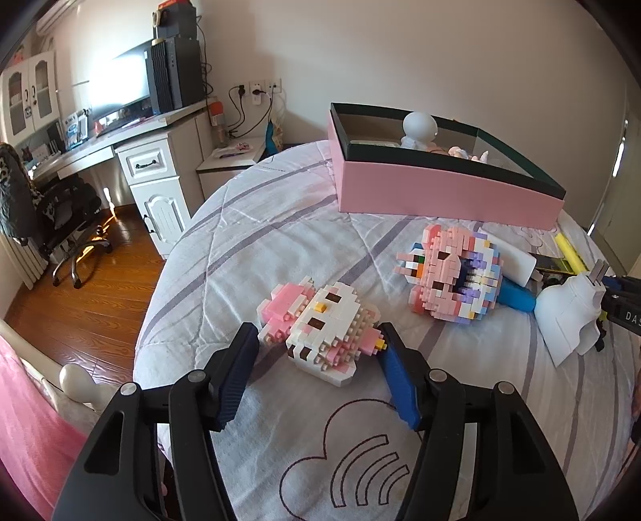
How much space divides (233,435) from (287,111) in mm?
1410

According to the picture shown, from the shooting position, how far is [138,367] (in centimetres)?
10.5

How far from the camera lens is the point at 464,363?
0.103 meters

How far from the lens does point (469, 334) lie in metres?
0.116

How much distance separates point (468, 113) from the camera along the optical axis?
1.089 m

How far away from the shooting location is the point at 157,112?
2.644 ft

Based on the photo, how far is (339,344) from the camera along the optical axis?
3.70 inches

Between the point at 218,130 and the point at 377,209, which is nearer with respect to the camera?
the point at 377,209

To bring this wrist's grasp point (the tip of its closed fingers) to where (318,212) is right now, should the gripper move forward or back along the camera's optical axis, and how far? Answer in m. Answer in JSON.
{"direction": "forward", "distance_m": 0.067}

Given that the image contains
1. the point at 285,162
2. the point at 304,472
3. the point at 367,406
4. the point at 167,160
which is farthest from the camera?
the point at 167,160

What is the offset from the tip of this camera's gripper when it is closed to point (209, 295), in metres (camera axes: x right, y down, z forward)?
(-0.061, -0.016, 0.002)

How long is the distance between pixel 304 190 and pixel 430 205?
11.6 centimetres

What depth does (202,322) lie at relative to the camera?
4.76 inches

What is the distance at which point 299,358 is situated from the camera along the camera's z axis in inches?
3.75

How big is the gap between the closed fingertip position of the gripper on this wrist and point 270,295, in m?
0.030

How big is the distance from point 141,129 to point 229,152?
1.498 feet

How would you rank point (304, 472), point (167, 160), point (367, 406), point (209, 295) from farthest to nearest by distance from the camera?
point (167, 160)
point (209, 295)
point (367, 406)
point (304, 472)

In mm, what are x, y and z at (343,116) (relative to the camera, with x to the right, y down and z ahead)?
(46, -232, 340)

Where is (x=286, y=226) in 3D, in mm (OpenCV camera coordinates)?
(-21, -27, 181)

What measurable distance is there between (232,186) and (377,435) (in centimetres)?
23.7

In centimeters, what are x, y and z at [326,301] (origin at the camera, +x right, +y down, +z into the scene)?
(0.5, 1.7, 10.7)

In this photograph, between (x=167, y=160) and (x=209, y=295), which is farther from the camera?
(x=167, y=160)

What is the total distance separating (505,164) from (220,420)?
444 millimetres

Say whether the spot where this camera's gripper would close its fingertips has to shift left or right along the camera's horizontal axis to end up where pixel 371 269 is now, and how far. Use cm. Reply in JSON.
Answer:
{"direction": "right", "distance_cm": 3.6}

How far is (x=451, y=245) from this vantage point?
4.47 inches

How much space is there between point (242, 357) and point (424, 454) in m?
0.073

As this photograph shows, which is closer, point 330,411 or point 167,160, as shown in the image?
point 330,411
